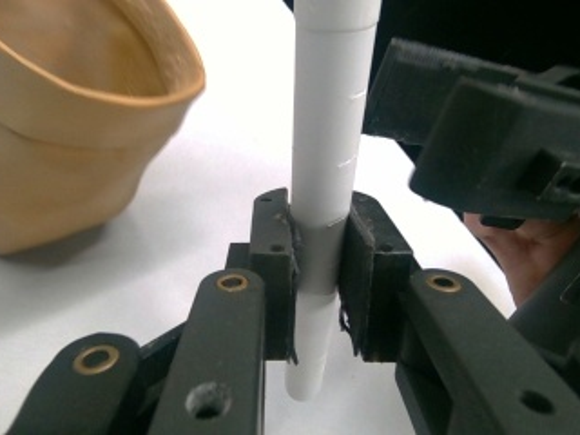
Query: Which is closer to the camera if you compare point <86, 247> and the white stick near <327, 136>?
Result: the white stick near <327, 136>
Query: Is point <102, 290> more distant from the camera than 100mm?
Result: yes
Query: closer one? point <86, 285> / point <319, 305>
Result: point <319, 305>
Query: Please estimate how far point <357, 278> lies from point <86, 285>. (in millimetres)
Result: approximately 105mm
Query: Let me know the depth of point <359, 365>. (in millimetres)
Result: approximately 208mm
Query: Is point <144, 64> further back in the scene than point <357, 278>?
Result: yes
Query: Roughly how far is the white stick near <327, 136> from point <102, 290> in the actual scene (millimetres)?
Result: approximately 107mm
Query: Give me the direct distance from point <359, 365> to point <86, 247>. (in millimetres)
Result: approximately 146mm
